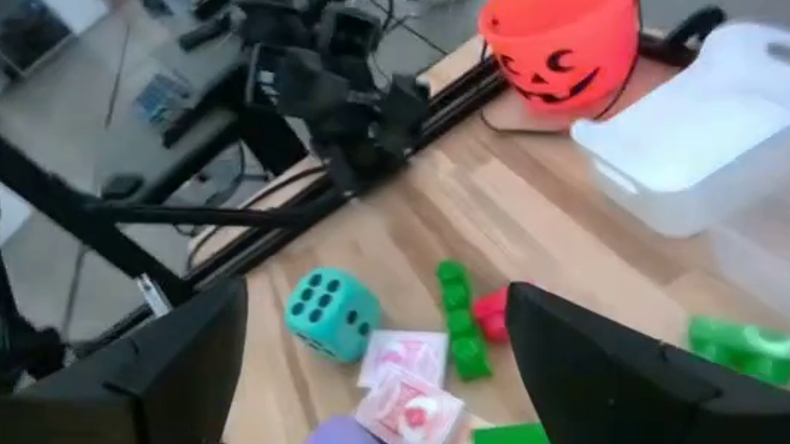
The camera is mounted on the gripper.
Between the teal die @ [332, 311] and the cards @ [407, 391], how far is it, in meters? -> 0.112 m
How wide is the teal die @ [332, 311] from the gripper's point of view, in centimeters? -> 9.8 cm
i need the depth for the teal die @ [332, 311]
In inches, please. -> 20.2 in
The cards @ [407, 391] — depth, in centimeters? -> 45.7 cm
